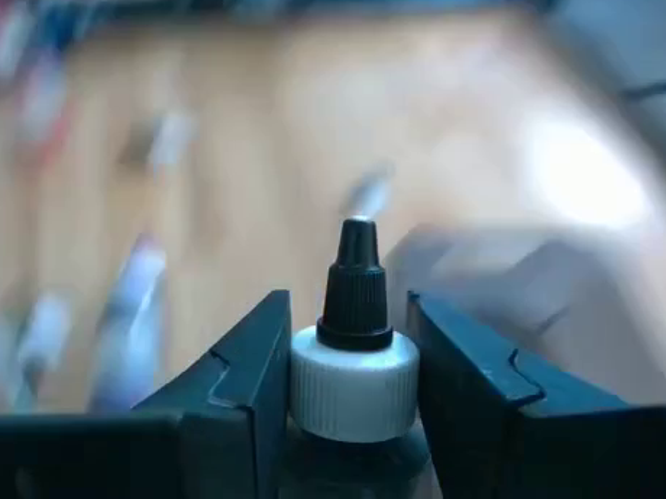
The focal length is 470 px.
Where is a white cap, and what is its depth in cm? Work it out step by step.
Pixel: (352, 385)
Edges: (350, 442), (355, 352)
Size in pixels = √((355 − 350)² + (442 − 352)²) = 90 px
Real size ≈ 1.6 cm
Distance from the camera = focal length × real size ÷ size in pixels = 470 × 1.6 ÷ 90 = 8.4 cm
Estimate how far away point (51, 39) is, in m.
0.476
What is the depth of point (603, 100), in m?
0.500
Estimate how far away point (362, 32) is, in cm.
55.3
